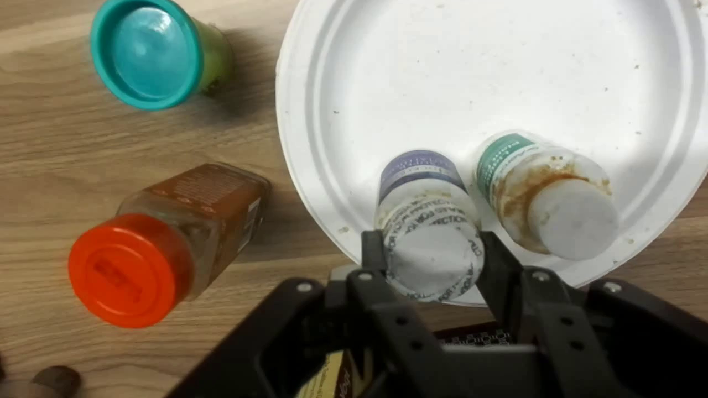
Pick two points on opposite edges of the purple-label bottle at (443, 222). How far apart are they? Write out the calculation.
True size ≈ 3.8 cm
Endpoints: (384, 236), (477, 215)
Apparent size = √((477 - 384)² + (236 - 215)²) = 95 px
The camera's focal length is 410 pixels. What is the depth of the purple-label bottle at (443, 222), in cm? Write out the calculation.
Depth = focal length · true size / apparent size = 410 · 3.8 / 95 = 16.4 cm
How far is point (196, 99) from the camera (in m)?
0.239
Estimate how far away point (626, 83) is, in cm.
20.6
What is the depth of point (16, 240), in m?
0.285
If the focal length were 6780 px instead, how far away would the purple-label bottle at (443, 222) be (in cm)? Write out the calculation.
Depth = focal length · true size / apparent size = 6780 · 3.8 / 95 = 271.2 cm
